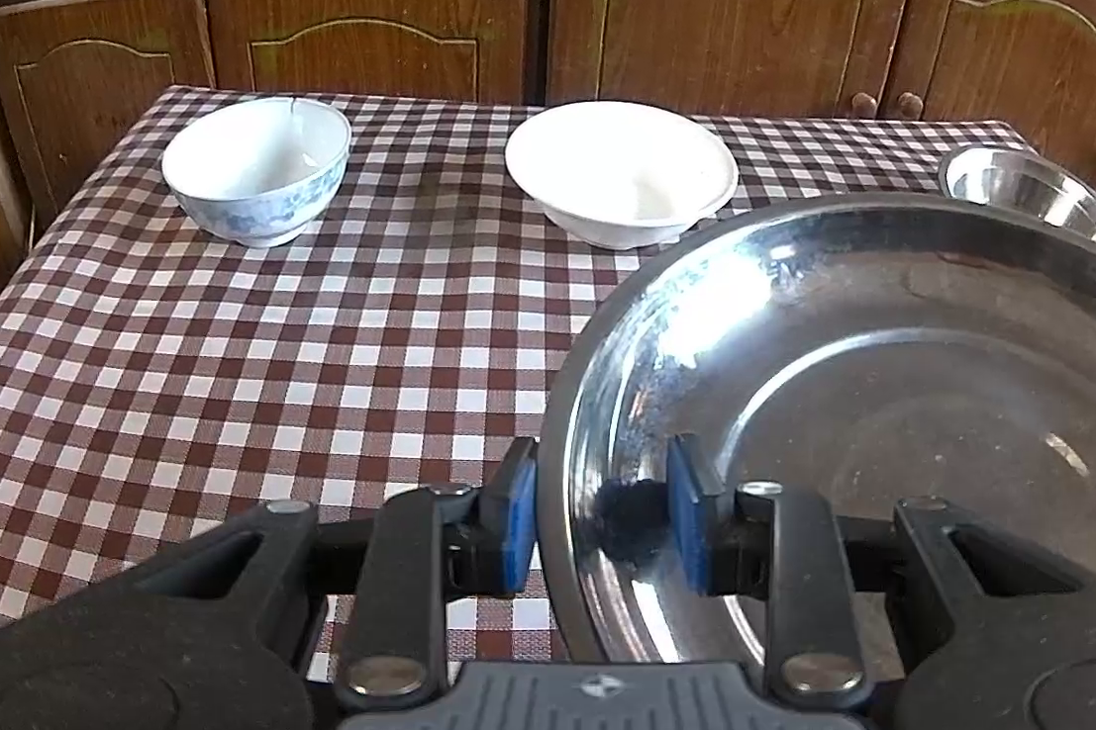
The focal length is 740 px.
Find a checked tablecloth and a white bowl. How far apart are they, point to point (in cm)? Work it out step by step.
Checked tablecloth: at (216, 345), depth ≈ 38.5 cm
White bowl: at (622, 187), depth ≈ 52.9 cm
Offset in the image plane ≈ 26.0 cm
Depth offset = 52.9 − 38.5 = 14.4 cm
Distance = √(offset in the image plane² + depth offset²) = √(26.0² + 14.4²) = 29.7 cm
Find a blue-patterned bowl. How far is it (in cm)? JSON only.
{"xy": [255, 167], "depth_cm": 48.0}
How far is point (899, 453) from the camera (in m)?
0.18
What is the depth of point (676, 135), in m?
0.52
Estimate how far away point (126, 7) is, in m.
0.68
